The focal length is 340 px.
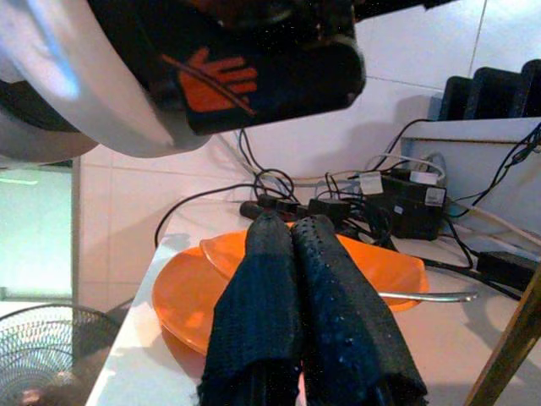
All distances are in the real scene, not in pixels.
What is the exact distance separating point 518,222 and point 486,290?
15.2 cm

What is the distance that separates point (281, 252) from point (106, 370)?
225 millimetres

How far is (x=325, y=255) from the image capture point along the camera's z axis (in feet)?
0.239

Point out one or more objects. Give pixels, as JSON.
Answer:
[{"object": "metal utensil", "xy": [428, 296]}]

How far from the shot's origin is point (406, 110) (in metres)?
0.846

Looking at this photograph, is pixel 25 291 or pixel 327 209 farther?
pixel 25 291

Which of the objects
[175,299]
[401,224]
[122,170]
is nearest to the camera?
[175,299]

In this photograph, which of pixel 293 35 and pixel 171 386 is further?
pixel 171 386

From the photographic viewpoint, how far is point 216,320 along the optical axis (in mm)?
62

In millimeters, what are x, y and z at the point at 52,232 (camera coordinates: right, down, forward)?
(-547, 80, 849)

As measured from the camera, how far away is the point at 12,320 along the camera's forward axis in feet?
2.697

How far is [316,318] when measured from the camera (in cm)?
6.2

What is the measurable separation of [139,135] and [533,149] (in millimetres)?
612

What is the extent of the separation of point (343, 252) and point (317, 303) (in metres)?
0.017

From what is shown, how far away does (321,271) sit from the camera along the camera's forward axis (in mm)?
68

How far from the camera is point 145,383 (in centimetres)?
22.4

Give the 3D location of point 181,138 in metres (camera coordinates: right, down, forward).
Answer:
(-0.017, -0.012, 0.066)

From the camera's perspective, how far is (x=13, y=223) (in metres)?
0.837
